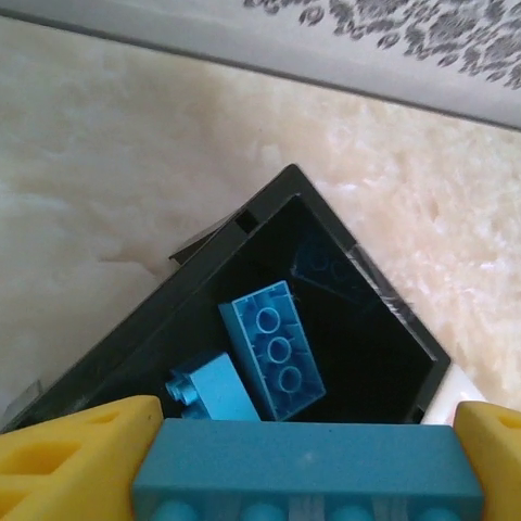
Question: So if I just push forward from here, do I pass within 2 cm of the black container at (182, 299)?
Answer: nope

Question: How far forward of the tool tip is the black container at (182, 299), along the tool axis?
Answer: About 52 mm.

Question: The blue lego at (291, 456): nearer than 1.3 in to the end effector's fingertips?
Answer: yep

